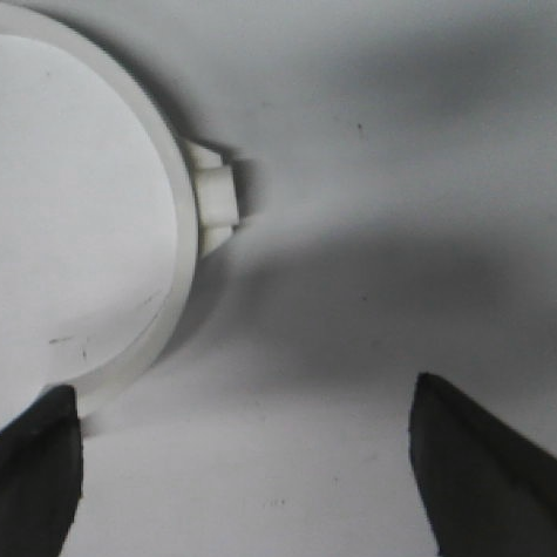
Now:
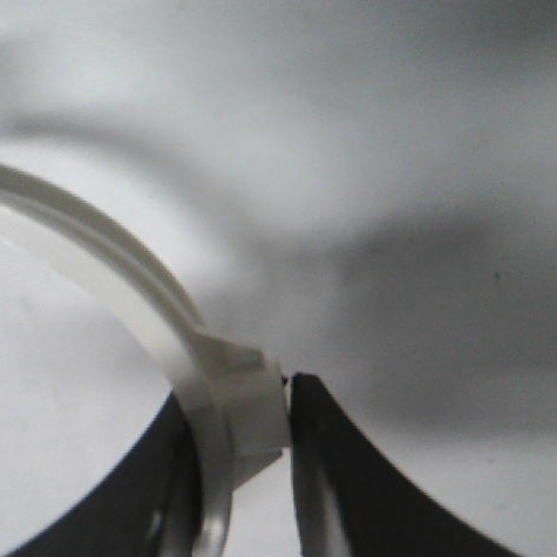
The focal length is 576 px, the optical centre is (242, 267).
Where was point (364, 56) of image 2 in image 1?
out of view
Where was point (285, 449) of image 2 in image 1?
on the gripper
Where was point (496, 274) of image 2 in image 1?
[354, 132]
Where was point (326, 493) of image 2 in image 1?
on the gripper
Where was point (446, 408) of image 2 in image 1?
[321, 250]
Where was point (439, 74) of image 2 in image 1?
out of view
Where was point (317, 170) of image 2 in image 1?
[212, 39]
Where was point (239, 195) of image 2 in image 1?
[150, 58]
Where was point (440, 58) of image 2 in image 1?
out of view
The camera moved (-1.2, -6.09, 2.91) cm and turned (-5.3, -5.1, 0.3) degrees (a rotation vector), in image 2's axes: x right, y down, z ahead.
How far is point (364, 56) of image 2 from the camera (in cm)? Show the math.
Same point in image 1: out of view, so can't triangulate
Depth by eye ≈ 12.9 cm
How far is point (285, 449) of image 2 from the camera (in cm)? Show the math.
Same point in image 1: it moves with the camera, so can't triangulate
Depth by eye ≈ 9.3 cm
